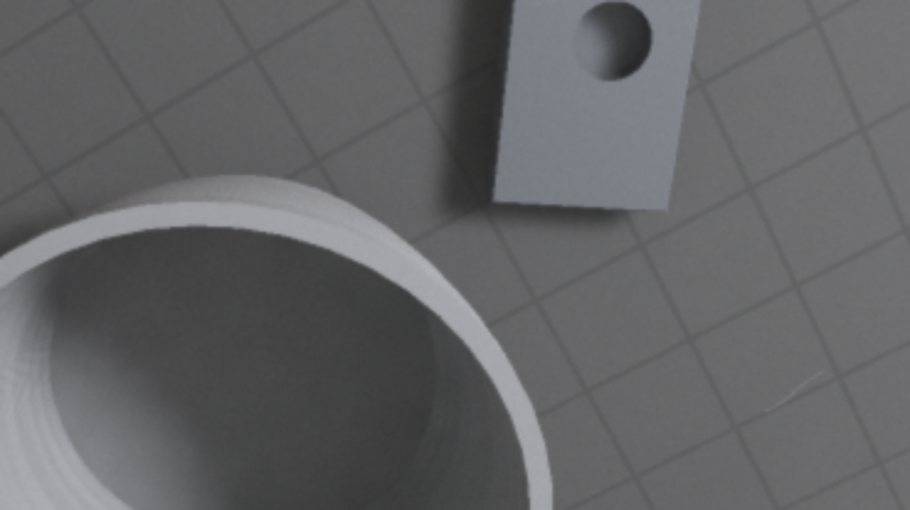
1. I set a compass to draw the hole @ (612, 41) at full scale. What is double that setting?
~1.9 centimeters
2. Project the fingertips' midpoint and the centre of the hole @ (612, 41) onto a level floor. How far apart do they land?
~7.5 centimeters
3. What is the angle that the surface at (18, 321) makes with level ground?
~77 degrees
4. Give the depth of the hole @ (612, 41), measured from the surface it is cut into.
~0.9 centimeters
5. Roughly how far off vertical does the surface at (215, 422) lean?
~90 degrees
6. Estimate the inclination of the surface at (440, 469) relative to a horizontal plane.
~76 degrees
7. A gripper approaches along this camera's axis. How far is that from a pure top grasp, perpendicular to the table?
~20 degrees
